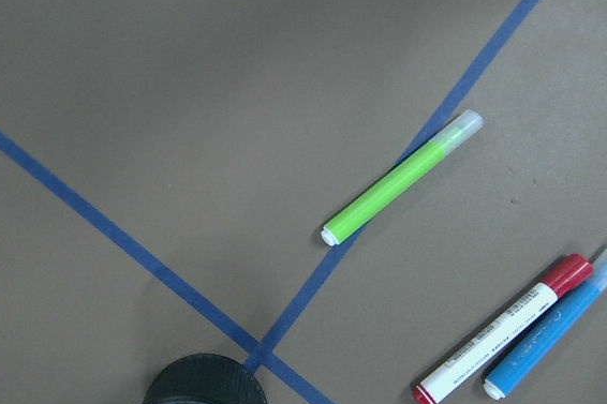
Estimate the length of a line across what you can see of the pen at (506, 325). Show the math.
Actual span: about 14.5 cm
Opposite edges: (417, 401), (586, 259)
Span in pixels = sqrt((586 - 417)^2 + (401 - 259)^2) = 221 px
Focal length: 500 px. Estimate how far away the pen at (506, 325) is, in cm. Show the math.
Depth = focal length * actual span / span in pixels = 500 * 14.5 / 221 = 32.8 cm
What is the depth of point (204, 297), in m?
0.335
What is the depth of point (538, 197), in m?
0.342
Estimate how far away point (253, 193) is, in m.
0.341
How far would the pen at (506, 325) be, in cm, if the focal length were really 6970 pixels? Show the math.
Depth = focal length * actual span / span in pixels = 6970 * 14.5 / 221 = 457.3 cm
